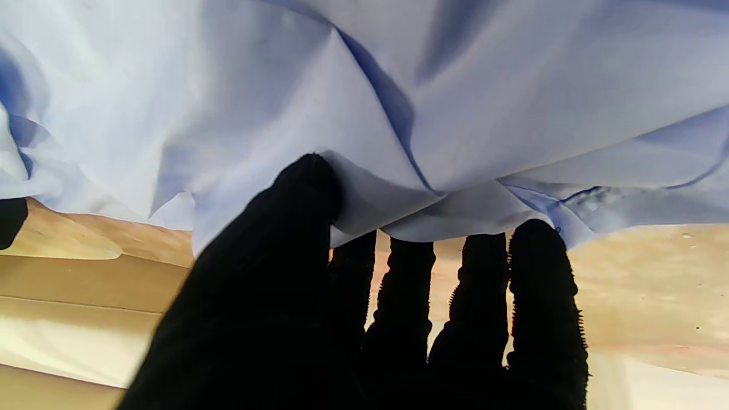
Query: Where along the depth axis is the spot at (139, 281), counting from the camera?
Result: 15.5 inches
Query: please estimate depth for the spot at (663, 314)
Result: 7.0 inches
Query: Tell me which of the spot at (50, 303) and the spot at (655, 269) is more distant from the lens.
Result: the spot at (50, 303)
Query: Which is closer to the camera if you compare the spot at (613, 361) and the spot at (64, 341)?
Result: the spot at (613, 361)
